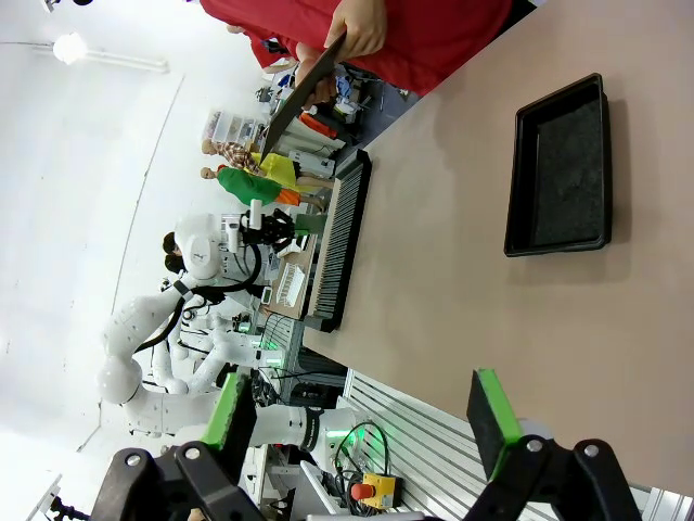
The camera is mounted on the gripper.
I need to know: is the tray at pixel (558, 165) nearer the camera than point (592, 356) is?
no
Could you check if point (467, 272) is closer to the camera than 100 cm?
yes
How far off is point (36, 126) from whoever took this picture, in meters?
4.016 m
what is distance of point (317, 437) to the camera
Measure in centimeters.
100.5 cm
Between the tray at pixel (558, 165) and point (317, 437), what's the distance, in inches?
35.8 in
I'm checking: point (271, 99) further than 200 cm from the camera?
yes
